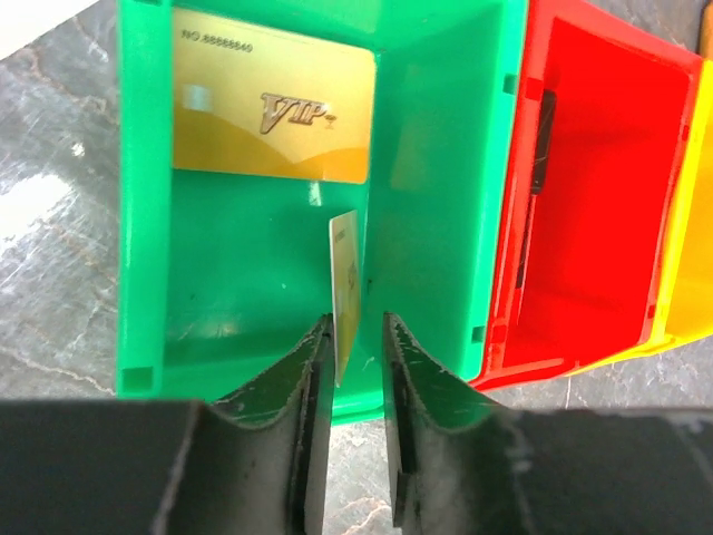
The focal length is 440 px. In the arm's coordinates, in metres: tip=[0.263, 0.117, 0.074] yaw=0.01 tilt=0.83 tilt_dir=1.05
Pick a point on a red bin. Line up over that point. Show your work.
Red bin: at (607, 94)
Spot straight below the gripper: (292, 290)
Offset right in the picture: about 0.154 m
Offset up in the picture: about 0.094 m
Picture right, in the arm's axes = (cos(yaw), sin(yaw)) = (cos(0.01), sin(0.01)) = (1.000, 0.010)
Picture up, in the arm's axes = (-sin(yaw), cos(yaw)) = (-0.010, 1.000)
Move = offset right * picture right + offset up * picture up = 0.154 * (1.000, 0.010) + 0.094 * (-0.010, 1.000) = (0.153, 0.096) m
New position = tip + move = (0.263, 0.117) + (0.153, 0.096) = (0.416, 0.213) m
Distance to move = sqrt(0.153^2 + 0.096^2) = 0.181 m
Lined up to begin with (within 0.02 m)? 0.181 >= 0.02, so no
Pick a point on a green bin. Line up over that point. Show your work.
Green bin: at (224, 284)
Spot straight below the gripper: (292, 290)
Offset right in the picture: about -0.031 m
Offset up in the picture: about 0.005 m
Picture right, in the arm's axes = (cos(yaw), sin(yaw)) = (cos(0.01), sin(0.01)) = (1.000, 0.010)
Picture up, in the arm's axes = (-sin(yaw), cos(yaw)) = (-0.010, 1.000)
Move = offset right * picture right + offset up * picture up = -0.031 * (1.000, 0.010) + 0.005 * (-0.010, 1.000) = (-0.031, 0.005) m
New position = tip + move = (0.263, 0.117) + (-0.031, 0.005) = (0.232, 0.122) m
Distance to move = sqrt((-0.031)^2 + 0.005^2) = 0.031 m
Lined up to begin with (within 0.02 m)? 0.031 >= 0.02, so no
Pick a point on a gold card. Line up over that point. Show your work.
Gold card: at (273, 103)
Spot straight below the gripper: (292, 290)
Offset right in the picture: about -0.010 m
Offset up in the picture: about 0.080 m
Picture right, in the arm's axes = (cos(yaw), sin(yaw)) = (cos(0.01), sin(0.01)) = (1.000, 0.010)
Picture up, in the arm's axes = (-sin(yaw), cos(yaw)) = (-0.010, 1.000)
Move = offset right * picture right + offset up * picture up = -0.010 * (1.000, 0.010) + 0.080 * (-0.010, 1.000) = (-0.011, 0.080) m
New position = tip + move = (0.263, 0.117) + (-0.011, 0.080) = (0.252, 0.197) m
Distance to move = sqrt((-0.011)^2 + 0.080^2) = 0.081 m
Lined up to begin with (within 0.02 m)? 0.081 >= 0.02, so no
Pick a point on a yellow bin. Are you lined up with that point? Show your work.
Yellow bin: at (684, 307)
Spot straight below the gripper: (292, 290)
Offset right in the picture: about 0.279 m
Offset up in the picture: about -0.036 m
Picture right, in the arm's axes = (cos(yaw), sin(yaw)) = (cos(0.01), sin(0.01)) = (1.000, 0.010)
Picture up, in the arm's axes = (-sin(yaw), cos(yaw)) = (-0.010, 1.000)
Move = offset right * picture right + offset up * picture up = 0.279 * (1.000, 0.010) + (-0.036) * (-0.010, 1.000) = (0.279, -0.033) m
New position = tip + move = (0.263, 0.117) + (0.279, -0.033) = (0.542, 0.084) m
Distance to move = sqrt(0.279^2 + (-0.033)^2) = 0.281 m
Lined up (within 0.02 m)? 0.281 >= 0.02, so no
